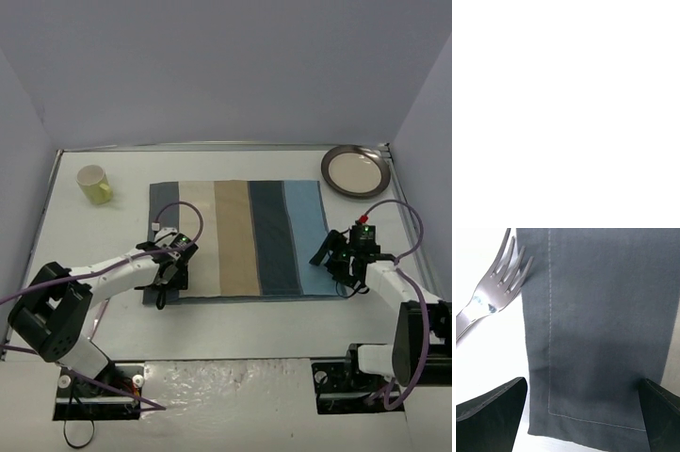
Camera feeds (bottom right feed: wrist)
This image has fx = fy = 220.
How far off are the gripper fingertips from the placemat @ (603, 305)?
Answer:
54 millimetres.
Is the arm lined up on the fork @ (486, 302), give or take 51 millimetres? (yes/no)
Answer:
No.
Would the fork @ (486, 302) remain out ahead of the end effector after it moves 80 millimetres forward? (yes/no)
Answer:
No.
